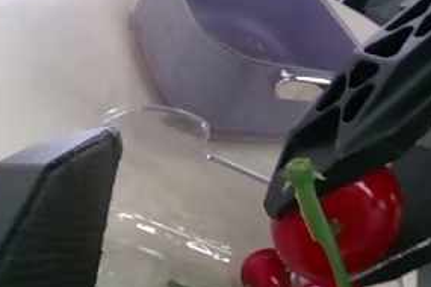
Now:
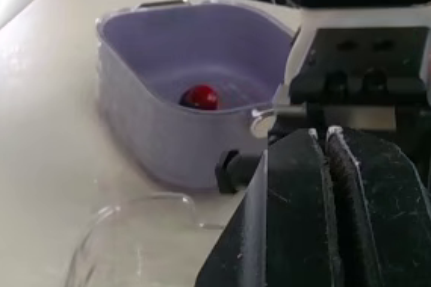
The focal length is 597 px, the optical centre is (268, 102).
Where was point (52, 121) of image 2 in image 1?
[81, 16]
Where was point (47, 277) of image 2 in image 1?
hidden
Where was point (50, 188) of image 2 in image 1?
[64, 76]
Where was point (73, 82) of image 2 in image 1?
out of view
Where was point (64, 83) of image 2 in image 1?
out of view
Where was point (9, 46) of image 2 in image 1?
out of view
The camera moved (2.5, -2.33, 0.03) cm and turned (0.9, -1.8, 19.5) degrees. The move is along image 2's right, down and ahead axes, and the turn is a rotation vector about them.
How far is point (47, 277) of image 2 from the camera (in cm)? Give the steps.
Same point in image 1: hidden, so can't triangulate
Estimated depth ≈ 31.8 cm
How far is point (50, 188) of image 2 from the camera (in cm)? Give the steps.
Same point in image 1: (64, 76)
Lens distortion: small
Without the rotation = (64, 76) rotated by (-0.9, 1.8, -19.5) degrees = (89, 151)
Disparity in x = 89 - 50 = 39 px
Pixels from centre = 89 - 268 = -179 px
Depth = (focal length * move right - pixels from centre * move ahead) / disparity = (597 * 2.5 - (-179) * 0.03) / 39 = (1492.5 - (-5.37)) / 39 = 1497.87 / 39 = 38.4 cm
